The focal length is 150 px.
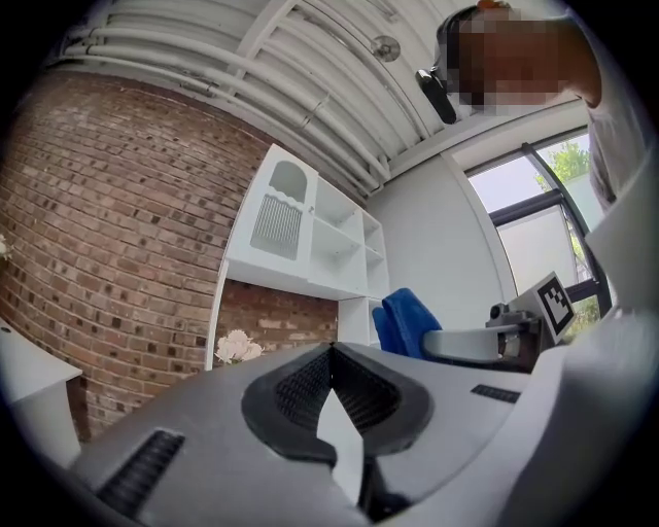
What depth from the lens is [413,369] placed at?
0.062 m

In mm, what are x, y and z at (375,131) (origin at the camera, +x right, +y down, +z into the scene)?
(496, -1406, 1328)

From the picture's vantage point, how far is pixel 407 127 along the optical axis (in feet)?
4.093

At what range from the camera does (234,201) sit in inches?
30.39

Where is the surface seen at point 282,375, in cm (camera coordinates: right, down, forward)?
(-2.2, 5.3, 6.3)

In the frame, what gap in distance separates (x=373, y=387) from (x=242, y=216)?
560mm

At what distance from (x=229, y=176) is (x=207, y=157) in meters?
0.192

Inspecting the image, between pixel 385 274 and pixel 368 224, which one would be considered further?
pixel 368 224

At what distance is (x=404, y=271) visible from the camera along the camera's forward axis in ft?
4.322

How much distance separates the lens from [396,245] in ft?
4.726

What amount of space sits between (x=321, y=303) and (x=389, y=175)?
1.440 metres

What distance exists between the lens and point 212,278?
2.022 ft

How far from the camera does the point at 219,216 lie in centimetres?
69.9

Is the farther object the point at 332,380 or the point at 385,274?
the point at 385,274

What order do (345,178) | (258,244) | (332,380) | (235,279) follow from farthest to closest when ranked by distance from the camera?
(345,178)
(235,279)
(258,244)
(332,380)

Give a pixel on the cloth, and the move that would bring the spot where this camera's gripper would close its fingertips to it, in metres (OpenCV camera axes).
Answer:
[409, 319], offset (0.074, 0.004, 0.032)

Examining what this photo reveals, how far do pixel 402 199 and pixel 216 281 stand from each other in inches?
69.49

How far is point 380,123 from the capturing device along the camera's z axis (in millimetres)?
1245
